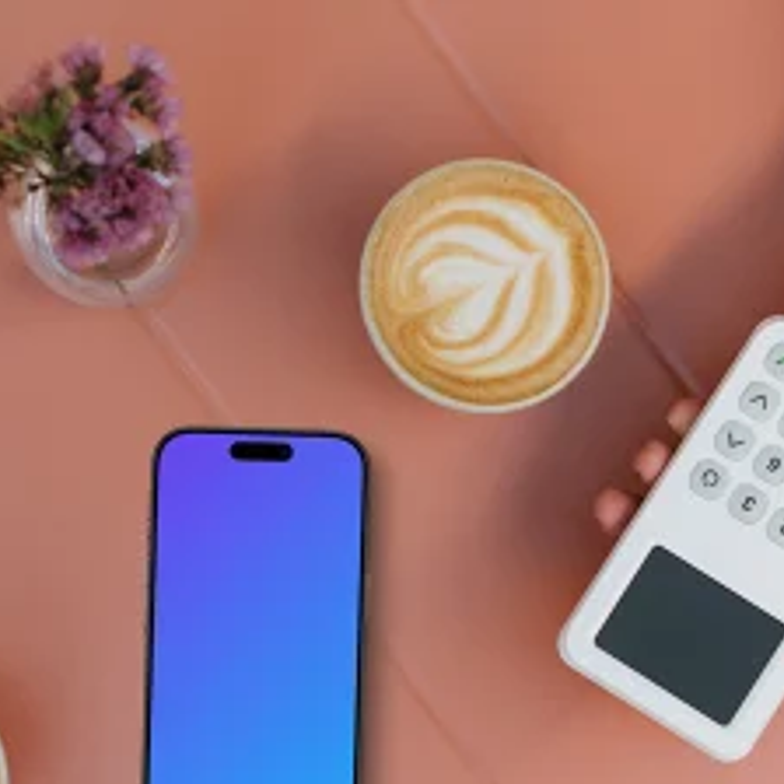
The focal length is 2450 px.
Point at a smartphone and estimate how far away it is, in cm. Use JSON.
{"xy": [253, 656], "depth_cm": 80.0}
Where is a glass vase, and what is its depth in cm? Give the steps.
Position in the image: (113, 271)
Edge pixels: (19, 250), (180, 267)
Apparent size = √((180 − 19)² + (267 − 250)²) = 162 px
True size ≈ 5.2 cm
Depth = focal length × true size / apparent size = 2450 × 5.2 / 162 = 78.6 cm
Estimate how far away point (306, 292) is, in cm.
79.6
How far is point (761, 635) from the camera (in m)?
0.764
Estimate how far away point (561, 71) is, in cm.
79.7
